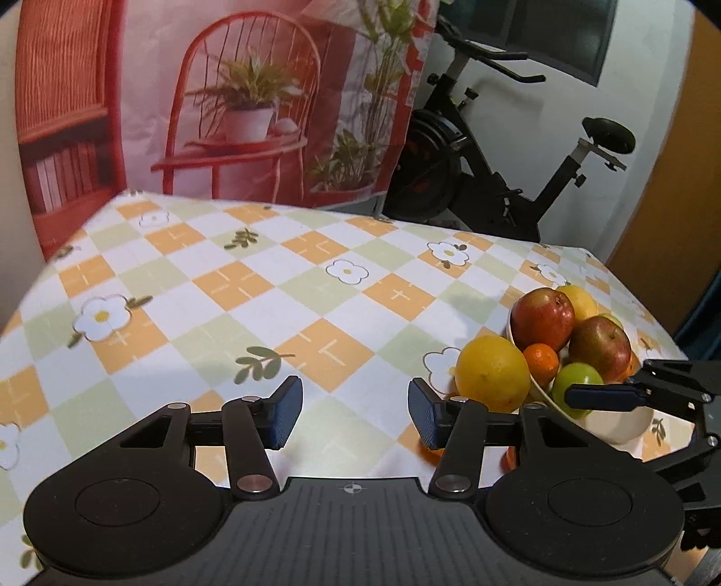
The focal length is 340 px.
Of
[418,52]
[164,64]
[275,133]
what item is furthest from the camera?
[418,52]

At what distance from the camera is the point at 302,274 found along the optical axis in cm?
31.8

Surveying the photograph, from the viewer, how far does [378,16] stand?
723mm

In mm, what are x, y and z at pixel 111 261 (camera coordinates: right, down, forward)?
(-243, -43, 273)

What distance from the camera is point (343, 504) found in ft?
0.172

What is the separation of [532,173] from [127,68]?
57.56 inches

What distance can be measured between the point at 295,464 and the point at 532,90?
1.566 m

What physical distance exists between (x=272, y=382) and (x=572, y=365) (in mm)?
232

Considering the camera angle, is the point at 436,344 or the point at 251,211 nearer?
the point at 436,344

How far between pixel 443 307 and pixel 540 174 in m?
1.276

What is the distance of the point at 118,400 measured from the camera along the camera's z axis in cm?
17.5

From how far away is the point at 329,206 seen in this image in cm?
111.1

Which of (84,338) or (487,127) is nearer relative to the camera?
(84,338)

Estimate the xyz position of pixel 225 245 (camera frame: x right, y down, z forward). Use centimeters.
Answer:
(-13.3, -6.1, 33.0)

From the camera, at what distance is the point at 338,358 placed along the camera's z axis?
0.811ft

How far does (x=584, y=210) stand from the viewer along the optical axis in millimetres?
1150

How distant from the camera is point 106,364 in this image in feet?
0.625
